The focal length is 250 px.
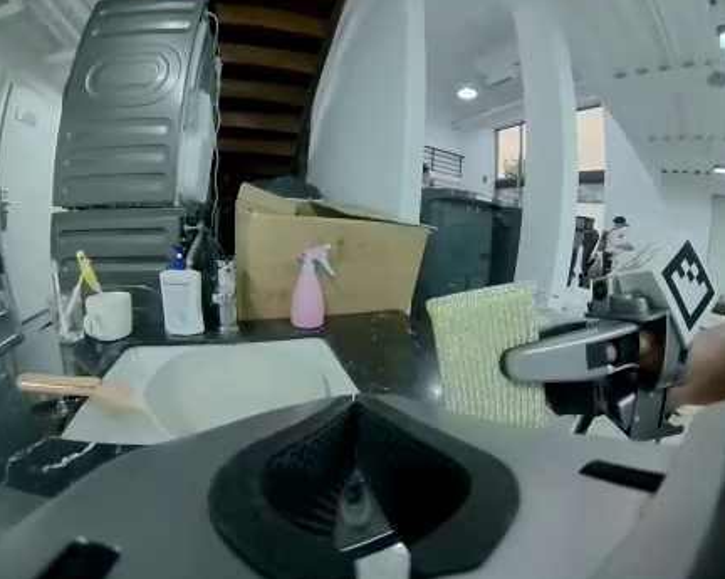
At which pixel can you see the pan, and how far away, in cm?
(249, 378), 42.5 cm

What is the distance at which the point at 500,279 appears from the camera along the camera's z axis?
154.0 centimetres

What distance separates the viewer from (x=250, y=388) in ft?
1.300

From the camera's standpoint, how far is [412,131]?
0.914 metres

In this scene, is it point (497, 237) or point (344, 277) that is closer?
point (344, 277)

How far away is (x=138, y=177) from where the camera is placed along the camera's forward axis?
59.7cm

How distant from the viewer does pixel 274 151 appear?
2084mm

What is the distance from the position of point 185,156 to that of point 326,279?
65.6cm

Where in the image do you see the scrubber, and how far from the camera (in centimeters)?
(485,349), 19.1 centimeters

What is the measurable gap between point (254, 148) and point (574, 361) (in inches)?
100.29

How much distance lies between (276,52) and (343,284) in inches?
71.85

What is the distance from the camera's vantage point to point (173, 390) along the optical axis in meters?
0.355

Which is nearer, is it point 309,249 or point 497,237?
point 309,249

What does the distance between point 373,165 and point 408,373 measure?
102.9 cm

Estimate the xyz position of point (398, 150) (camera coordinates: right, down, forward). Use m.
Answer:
(0.154, -0.570, 0.956)

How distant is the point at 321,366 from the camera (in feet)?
1.568

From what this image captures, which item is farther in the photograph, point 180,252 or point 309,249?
point 309,249

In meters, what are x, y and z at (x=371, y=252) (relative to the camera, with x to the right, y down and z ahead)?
(0.026, -0.103, 0.700)

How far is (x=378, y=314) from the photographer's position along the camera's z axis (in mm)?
760
